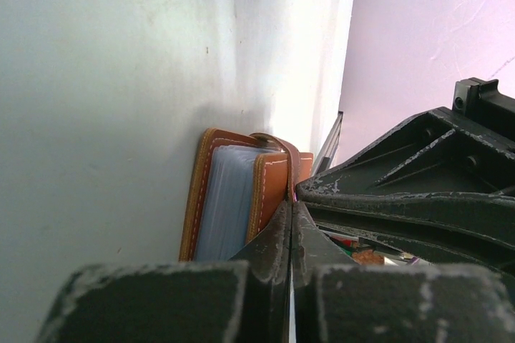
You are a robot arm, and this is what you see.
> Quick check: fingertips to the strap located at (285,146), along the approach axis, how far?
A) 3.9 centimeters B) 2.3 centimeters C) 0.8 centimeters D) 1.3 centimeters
B
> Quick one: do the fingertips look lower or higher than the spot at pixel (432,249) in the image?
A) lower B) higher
B
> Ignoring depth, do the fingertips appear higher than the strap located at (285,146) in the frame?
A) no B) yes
A
